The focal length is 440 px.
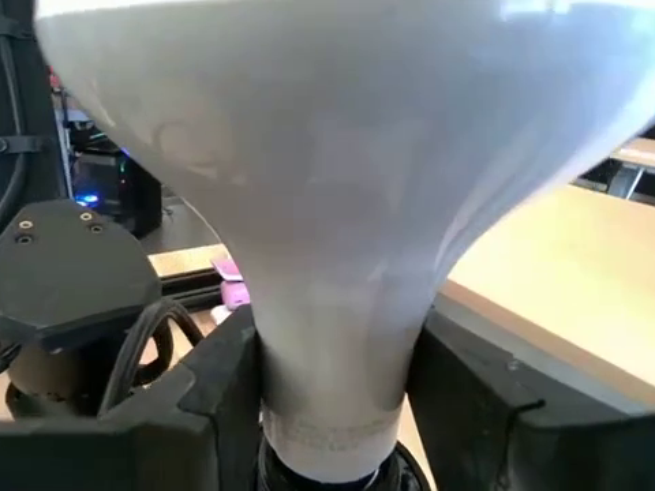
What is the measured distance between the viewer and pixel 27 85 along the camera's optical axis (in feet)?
0.741

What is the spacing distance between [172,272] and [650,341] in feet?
1.746

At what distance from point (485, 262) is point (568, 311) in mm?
120

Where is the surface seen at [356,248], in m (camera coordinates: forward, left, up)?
(0.062, -0.004, 0.000)

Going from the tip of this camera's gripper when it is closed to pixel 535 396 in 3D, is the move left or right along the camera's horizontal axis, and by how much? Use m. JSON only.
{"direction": "right", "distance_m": 0.027}

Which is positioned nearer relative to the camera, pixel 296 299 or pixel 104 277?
pixel 296 299

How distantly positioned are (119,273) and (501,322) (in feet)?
1.427

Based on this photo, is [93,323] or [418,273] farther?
[93,323]

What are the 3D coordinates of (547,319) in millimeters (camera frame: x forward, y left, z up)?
(474, -226, -77)

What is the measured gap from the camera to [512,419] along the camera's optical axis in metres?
0.063

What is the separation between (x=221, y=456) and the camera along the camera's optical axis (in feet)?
0.199

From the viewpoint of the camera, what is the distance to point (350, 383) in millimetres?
81

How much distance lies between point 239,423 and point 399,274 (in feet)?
0.116

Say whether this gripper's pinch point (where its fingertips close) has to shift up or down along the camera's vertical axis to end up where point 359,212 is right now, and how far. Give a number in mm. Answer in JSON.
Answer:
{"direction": "up", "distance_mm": 23}

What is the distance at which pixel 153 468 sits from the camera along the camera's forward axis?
0.037 metres

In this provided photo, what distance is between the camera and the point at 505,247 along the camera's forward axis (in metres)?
0.643

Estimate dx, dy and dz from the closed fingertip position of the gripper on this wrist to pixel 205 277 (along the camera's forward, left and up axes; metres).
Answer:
(0.451, 0.160, -0.023)

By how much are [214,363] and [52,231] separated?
0.141m

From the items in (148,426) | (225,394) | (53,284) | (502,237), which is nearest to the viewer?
(148,426)

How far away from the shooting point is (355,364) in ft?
0.259

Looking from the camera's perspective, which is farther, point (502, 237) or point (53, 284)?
point (502, 237)

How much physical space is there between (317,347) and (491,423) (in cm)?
2.9

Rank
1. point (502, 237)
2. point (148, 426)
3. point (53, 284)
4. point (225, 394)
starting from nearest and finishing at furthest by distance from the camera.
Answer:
point (148, 426) → point (225, 394) → point (53, 284) → point (502, 237)

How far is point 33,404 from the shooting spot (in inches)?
8.08

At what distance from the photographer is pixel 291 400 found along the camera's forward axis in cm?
8.6

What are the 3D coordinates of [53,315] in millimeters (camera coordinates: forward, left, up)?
(149, 98, -25)

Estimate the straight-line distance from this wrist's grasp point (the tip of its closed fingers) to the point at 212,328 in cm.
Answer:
42.7
